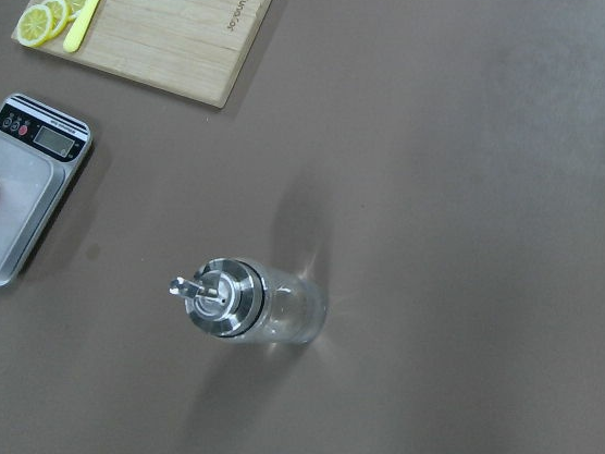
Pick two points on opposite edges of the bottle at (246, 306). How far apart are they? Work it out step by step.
Actual size ~ 5.6 cm
Opposite edges: (239, 342), (256, 262)
Size in pixels = sqrt((256 - 239)**2 + (342 - 262)**2) = 82 px
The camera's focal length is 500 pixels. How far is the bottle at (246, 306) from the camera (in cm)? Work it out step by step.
Depth = focal length * actual size / size in pixels = 500 * 5.6 / 82 = 34.1 cm
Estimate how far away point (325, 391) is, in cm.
46.6
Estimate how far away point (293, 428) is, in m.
0.46
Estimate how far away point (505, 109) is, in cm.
49.4
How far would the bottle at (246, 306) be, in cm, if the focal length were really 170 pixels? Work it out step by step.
Depth = focal length * actual size / size in pixels = 170 * 5.6 / 82 = 11.6 cm
